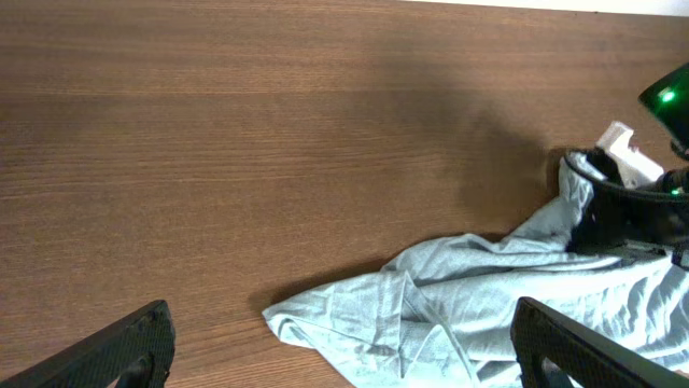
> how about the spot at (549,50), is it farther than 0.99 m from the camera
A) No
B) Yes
A)
